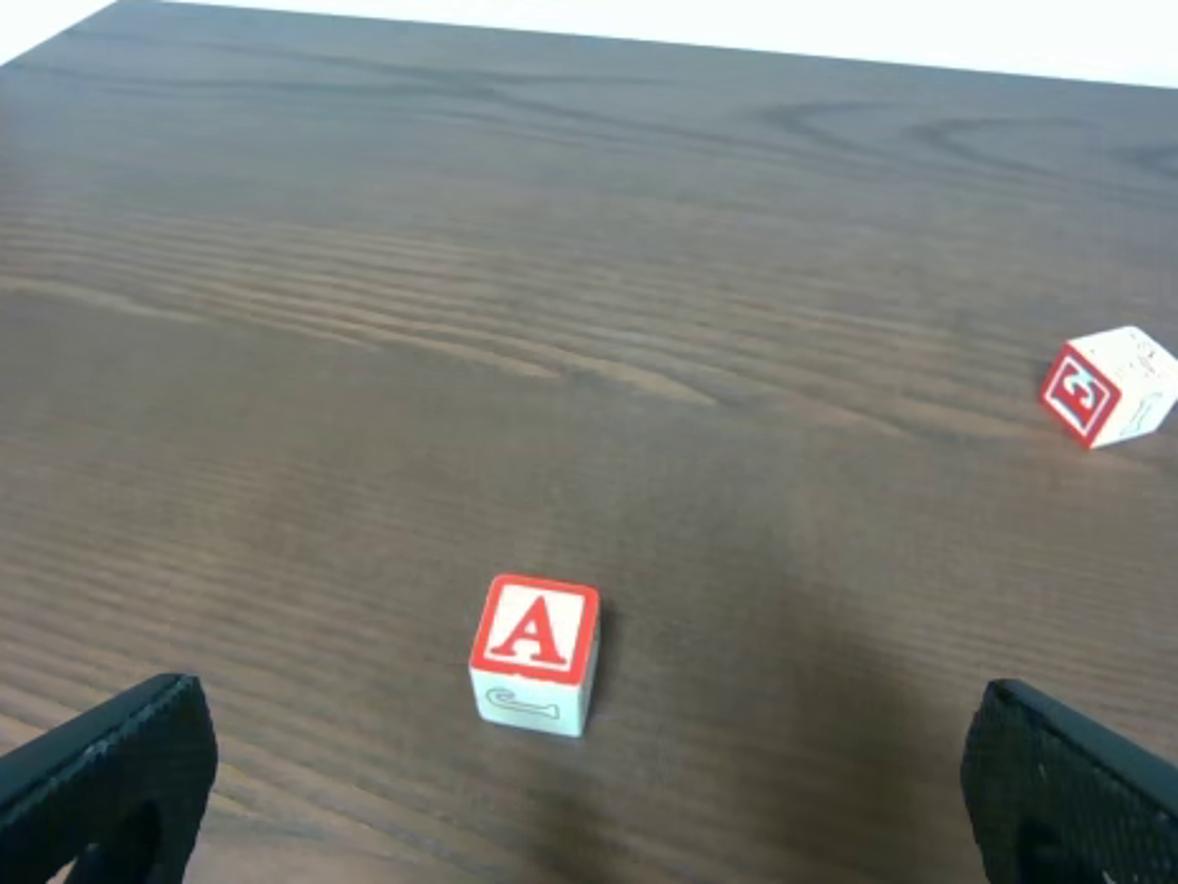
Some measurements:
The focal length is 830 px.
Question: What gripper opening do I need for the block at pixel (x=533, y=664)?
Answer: 3.1 centimeters or so.

